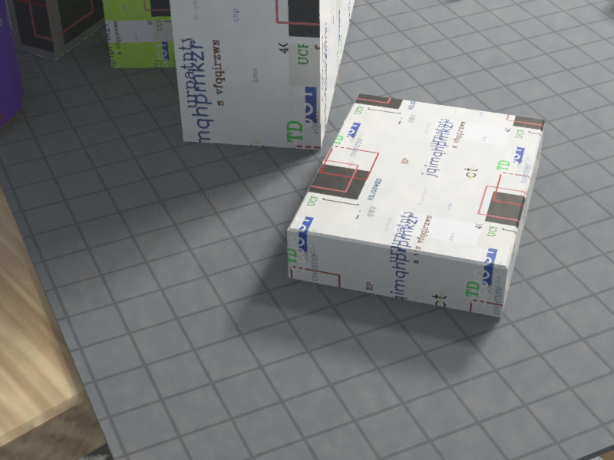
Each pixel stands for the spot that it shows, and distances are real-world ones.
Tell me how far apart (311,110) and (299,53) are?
0.03 meters

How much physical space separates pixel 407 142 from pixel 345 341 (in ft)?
0.29

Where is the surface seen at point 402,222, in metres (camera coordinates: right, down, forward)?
(0.032, -0.002, 0.368)

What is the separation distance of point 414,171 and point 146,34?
0.16m

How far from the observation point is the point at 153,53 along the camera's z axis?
0.49 m

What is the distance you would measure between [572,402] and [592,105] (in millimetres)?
178

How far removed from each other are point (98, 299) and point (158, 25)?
16.1cm

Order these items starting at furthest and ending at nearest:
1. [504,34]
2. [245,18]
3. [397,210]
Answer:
1. [504,34]
2. [245,18]
3. [397,210]

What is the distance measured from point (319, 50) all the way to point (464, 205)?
0.09 meters

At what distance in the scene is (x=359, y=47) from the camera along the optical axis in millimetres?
513

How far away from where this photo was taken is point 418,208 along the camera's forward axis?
0.37 meters

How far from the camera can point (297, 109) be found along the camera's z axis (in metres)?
0.43

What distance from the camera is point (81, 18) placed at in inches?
20.27

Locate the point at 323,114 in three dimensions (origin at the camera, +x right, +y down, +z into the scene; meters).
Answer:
(0.007, -0.047, 0.443)

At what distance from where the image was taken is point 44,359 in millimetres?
354

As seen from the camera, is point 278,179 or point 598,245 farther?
point 278,179

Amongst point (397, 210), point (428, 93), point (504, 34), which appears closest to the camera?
point (397, 210)

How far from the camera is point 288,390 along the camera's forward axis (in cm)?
33.8

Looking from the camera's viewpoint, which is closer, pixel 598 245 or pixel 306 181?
pixel 598 245

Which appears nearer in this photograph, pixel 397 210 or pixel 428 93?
pixel 397 210

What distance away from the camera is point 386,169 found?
1.289ft

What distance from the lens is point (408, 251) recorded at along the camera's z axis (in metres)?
0.36

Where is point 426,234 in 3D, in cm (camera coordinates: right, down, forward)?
(4.0, 0.1, 36.3)
